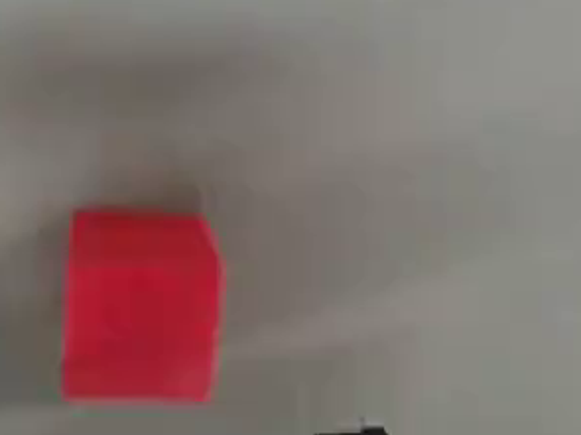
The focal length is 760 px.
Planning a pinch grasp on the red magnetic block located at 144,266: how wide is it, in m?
Something like 0.03 meters.
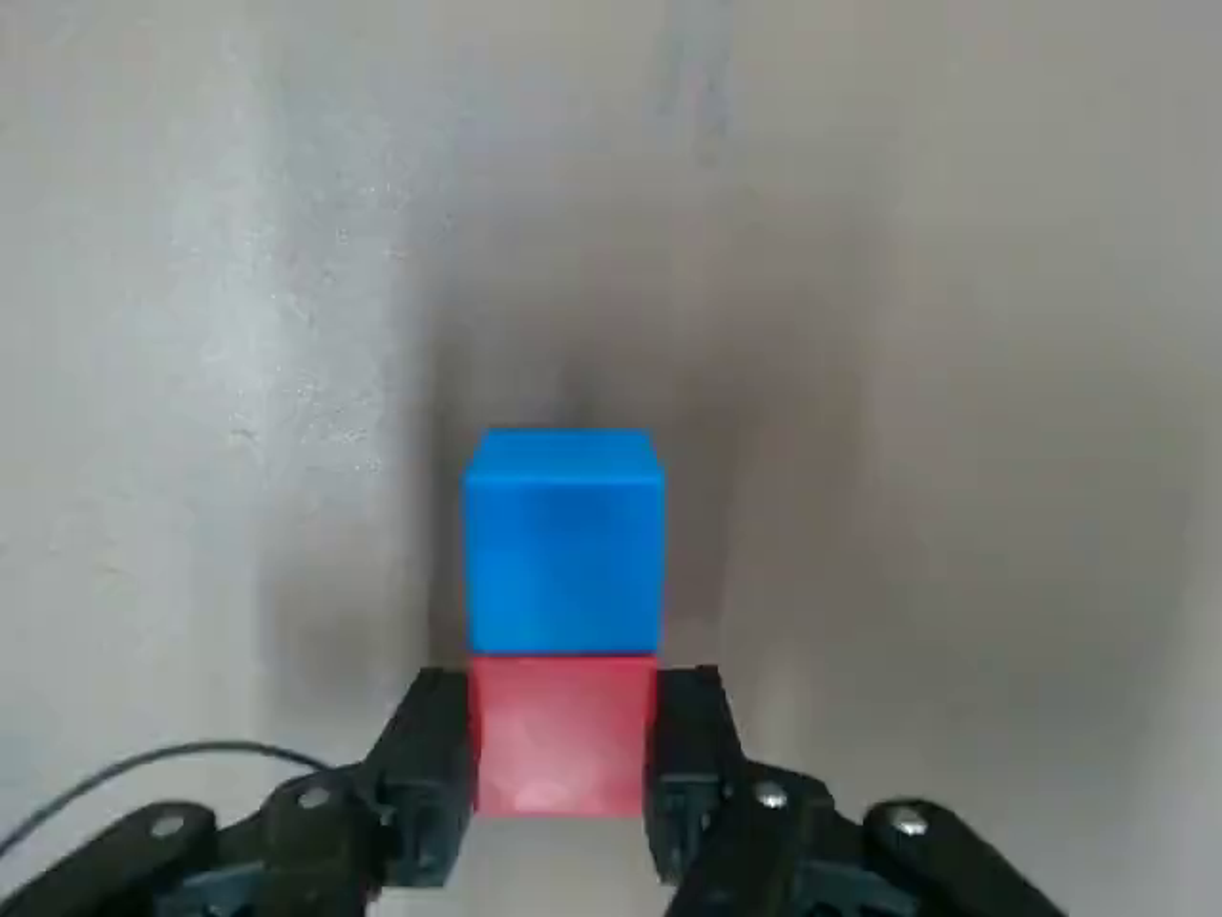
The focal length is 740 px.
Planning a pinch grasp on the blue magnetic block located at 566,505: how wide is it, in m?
Something like 0.03 meters.
